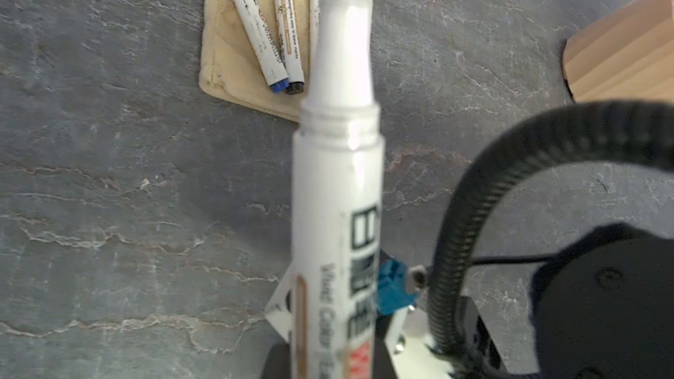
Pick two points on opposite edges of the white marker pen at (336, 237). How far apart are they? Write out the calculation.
True size: about 1.3 cm
Edge pixels: (292, 236), (378, 238)
Apparent size = sqrt((378 - 292)^2 + (238 - 236)^2) = 86 px
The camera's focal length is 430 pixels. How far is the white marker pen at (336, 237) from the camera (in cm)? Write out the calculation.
Distance = focal length * true size / apparent size = 430 * 1.3 / 86 = 6.5 cm
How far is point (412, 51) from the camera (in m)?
0.383
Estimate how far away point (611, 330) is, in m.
0.108
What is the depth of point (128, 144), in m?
0.238
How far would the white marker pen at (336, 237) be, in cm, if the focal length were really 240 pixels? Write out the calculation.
Distance = focal length * true size / apparent size = 240 * 1.3 / 86 = 3.6 cm
